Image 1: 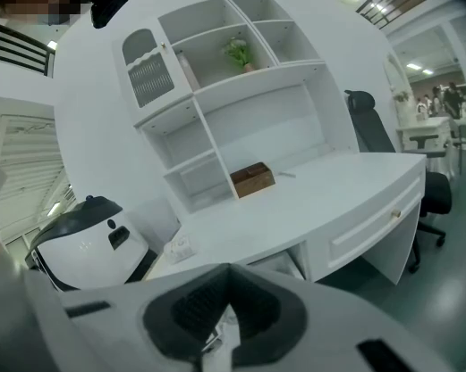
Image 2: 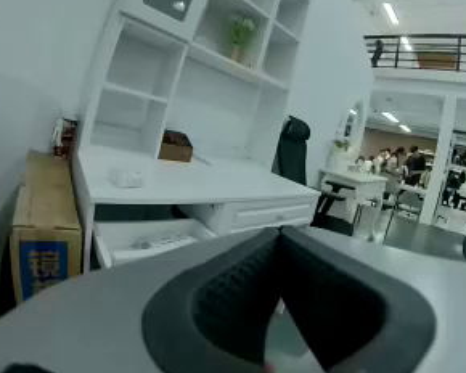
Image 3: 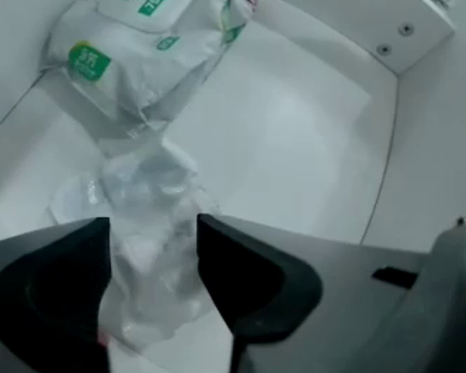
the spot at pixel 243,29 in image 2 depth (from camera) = 1063 millimetres
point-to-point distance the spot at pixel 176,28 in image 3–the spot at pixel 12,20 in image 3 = 109 millimetres
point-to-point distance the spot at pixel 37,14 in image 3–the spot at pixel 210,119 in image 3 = 144 millimetres
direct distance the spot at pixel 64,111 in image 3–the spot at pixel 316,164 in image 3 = 189 millimetres
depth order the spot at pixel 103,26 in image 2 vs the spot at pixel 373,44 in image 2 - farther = the spot at pixel 373,44 in image 2
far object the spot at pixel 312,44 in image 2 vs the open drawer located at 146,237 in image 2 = the spot at pixel 312,44 in image 2
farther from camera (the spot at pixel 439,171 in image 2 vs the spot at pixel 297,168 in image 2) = the spot at pixel 439,171 in image 2
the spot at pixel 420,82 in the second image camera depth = 3415 millimetres
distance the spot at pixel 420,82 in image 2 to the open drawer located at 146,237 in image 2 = 5019 millimetres
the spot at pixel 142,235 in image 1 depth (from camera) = 848 millimetres
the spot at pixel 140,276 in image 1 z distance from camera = 497 millimetres
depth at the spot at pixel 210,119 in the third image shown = 140 millimetres
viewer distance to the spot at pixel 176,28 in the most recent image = 92 millimetres
